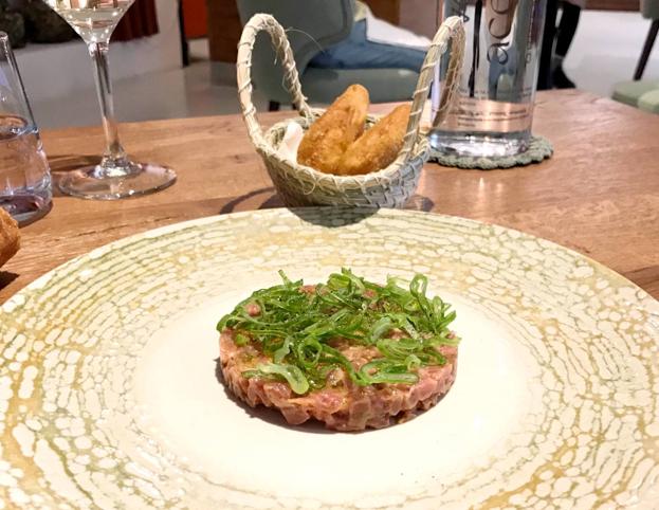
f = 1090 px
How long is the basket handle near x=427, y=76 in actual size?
~85 millimeters

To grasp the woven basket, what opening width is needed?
~112 millimeters

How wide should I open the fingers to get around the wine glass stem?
~8 millimeters

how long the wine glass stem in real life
~86 millimeters

